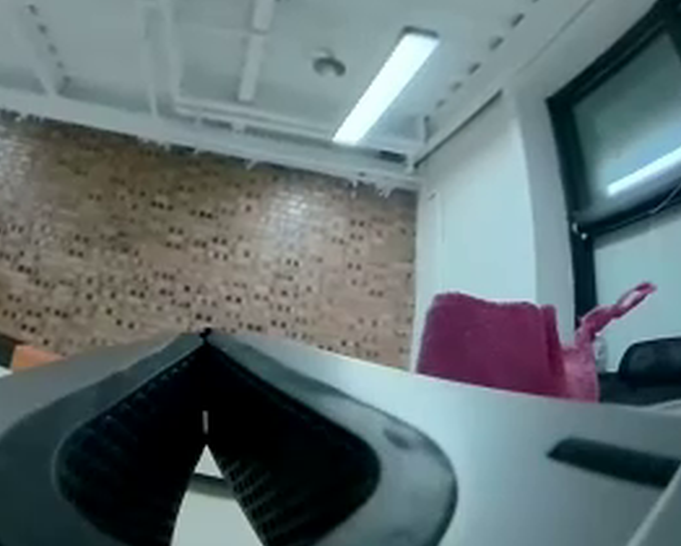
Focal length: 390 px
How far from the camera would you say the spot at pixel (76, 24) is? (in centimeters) 200
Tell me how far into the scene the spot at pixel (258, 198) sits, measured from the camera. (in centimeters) 315
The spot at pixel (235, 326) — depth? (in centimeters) 297
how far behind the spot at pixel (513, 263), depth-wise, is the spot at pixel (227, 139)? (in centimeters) 64
